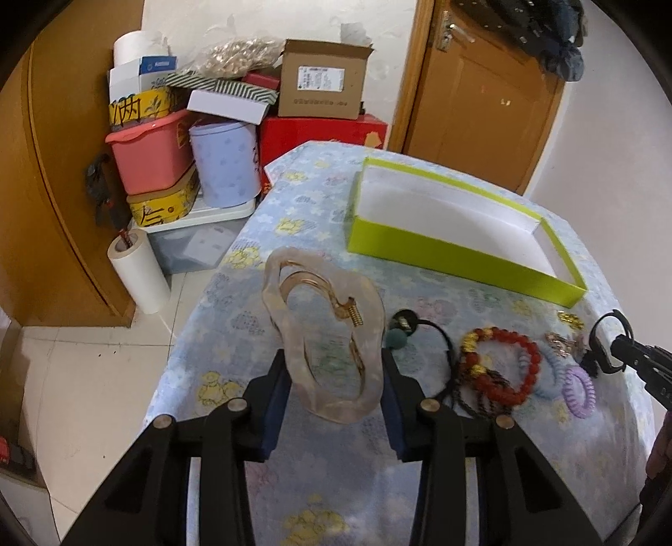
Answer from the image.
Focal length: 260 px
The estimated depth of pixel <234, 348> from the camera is 0.142 meters.
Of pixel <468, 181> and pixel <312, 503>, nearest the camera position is pixel <312, 503>.
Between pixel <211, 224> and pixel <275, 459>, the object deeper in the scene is pixel <211, 224>.
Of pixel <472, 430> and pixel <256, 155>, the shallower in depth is pixel <472, 430>.
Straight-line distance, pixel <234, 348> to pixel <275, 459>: 0.068 meters.
